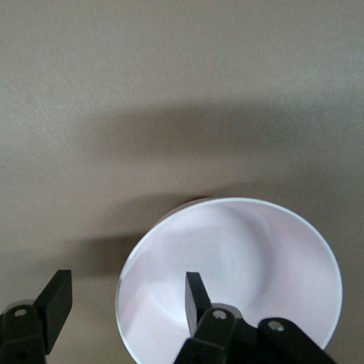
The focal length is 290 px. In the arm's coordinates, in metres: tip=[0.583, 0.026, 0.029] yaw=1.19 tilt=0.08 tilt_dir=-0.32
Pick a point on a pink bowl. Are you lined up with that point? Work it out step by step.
Pink bowl: pixel (243, 258)
Where the gripper would land: (128, 296)
Error right in the picture ≈ 0.073 m
Error up in the picture ≈ 0.009 m
Picture right, in the arm's axes = (cos(yaw), sin(yaw)) = (cos(1.19), sin(1.19)) = (0.372, 0.928)
Picture up, in the arm's axes = (-sin(yaw), cos(yaw)) = (-0.928, 0.372)
Move = error right * picture right + error up * picture up = 0.073 * (0.372, 0.928) + 0.009 * (-0.928, 0.372) = (0.019, 0.071) m
New position = tip + move = (0.583, 0.026) + (0.019, 0.071) = (0.602, 0.097) m
Length of the move = sqrt(0.019^2 + 0.071^2) = 0.073 m
Lined up (within 0.02 m)? 0.073 >= 0.02, so no
